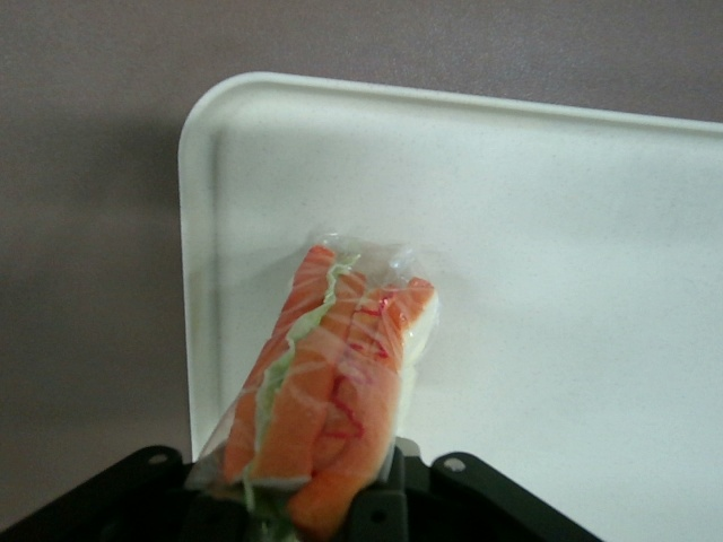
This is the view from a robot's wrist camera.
depth at the tray at (x=542, y=226): 192 millimeters
depth at point (x=671, y=159): 184 millimeters
depth at point (x=237, y=318): 201 millimeters
depth at the sandwich at (x=329, y=390): 110 millimeters
depth at point (x=416, y=197): 186 millimeters
depth at point (x=149, y=64): 167 millimeters
estimated depth of point (x=360, y=483): 95 millimeters
Distance (the tray at (x=542, y=226), the sandwich at (x=329, y=390)): 130 millimeters
